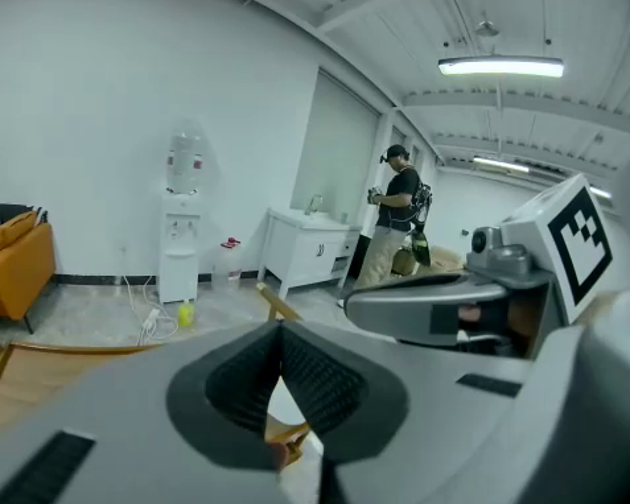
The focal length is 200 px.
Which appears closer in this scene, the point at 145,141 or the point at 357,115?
the point at 145,141

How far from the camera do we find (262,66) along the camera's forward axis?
4.140 ft

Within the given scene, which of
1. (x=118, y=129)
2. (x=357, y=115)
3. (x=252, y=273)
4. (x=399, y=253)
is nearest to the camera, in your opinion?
(x=118, y=129)

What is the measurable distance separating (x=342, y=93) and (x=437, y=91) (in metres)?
1.432

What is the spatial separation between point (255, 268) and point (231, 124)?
144.5 cm

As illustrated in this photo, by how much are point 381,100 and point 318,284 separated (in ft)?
8.986

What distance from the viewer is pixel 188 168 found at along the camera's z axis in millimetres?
1081

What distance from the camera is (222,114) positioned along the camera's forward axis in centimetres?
124.5

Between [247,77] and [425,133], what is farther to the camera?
[425,133]

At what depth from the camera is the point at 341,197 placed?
8.785 feet

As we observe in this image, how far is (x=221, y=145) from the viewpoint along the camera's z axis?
4.429ft

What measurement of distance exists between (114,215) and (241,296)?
1.269 metres

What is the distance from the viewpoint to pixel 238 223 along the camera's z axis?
1.733 metres

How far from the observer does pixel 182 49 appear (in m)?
0.801

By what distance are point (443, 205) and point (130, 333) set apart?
6.047 meters

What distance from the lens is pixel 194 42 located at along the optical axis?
0.827 m

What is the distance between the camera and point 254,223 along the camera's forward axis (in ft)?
6.059

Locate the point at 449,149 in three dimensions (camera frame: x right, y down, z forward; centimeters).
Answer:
(327.2, -224.7, 401.3)

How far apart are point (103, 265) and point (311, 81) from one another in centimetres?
263.9

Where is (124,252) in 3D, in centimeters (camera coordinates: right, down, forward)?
(-147.6, 6.0, 113.9)

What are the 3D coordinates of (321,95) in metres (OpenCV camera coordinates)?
(0.146, -1.760, 1.866)

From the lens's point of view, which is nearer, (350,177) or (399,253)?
(350,177)

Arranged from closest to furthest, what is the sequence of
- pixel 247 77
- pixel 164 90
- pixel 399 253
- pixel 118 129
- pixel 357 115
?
pixel 118 129 < pixel 164 90 < pixel 247 77 < pixel 357 115 < pixel 399 253
